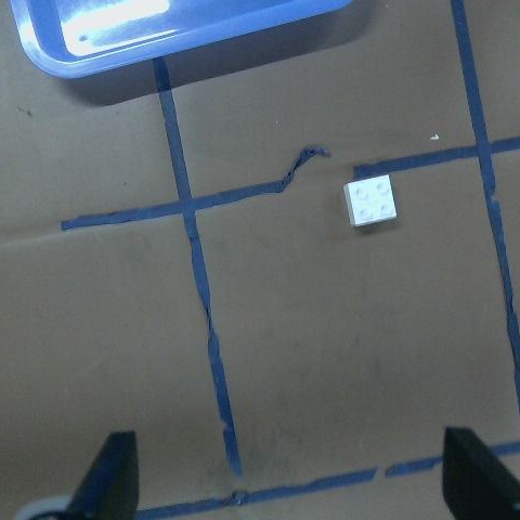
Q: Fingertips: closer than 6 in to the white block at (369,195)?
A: no
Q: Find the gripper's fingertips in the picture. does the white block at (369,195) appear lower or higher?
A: higher
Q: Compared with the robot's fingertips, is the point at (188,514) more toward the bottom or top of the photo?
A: bottom
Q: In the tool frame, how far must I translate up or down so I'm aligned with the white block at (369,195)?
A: up by 3.2 in
